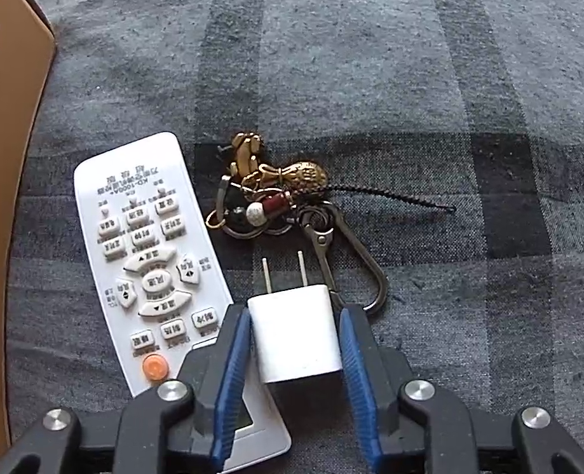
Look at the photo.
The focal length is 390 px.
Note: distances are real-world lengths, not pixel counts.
The Euclidean distance from the spot at pixel <576, 101> to the spot at pixel <400, 192> measures 10.6cm.
The spot at pixel <260, 415> is at a depth of 12.1cm.
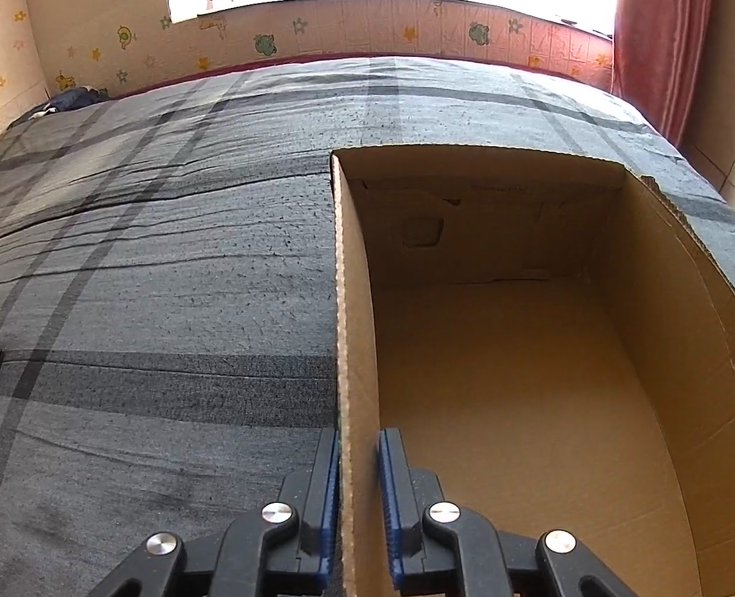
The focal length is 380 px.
The Euclidean distance from the spot at pixel <253, 449> to the spot at pixel <59, 188> measures 62.7cm.
The spot at pixel <494, 109> is at a depth of 58.3cm.
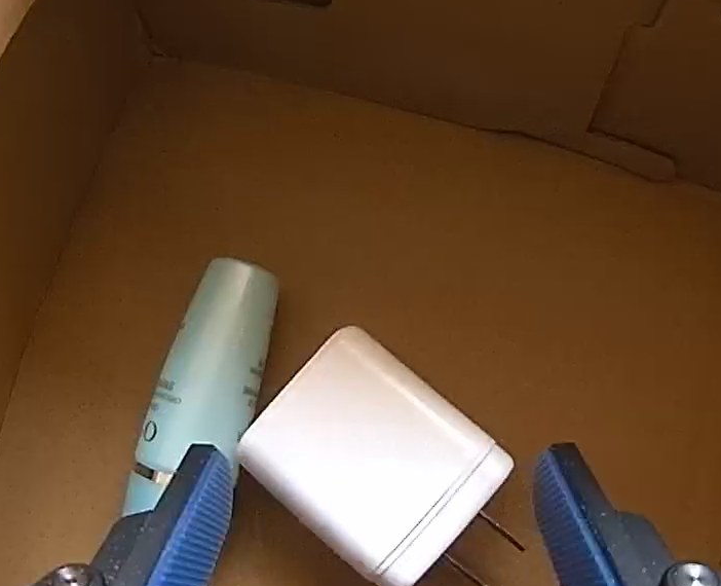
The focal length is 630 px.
The Euclidean distance from the spot at pixel <381, 102> to the spot at pixel <10, 580> measures 18.2cm.
The spot at pixel <381, 102> is at a depth of 17.9cm.
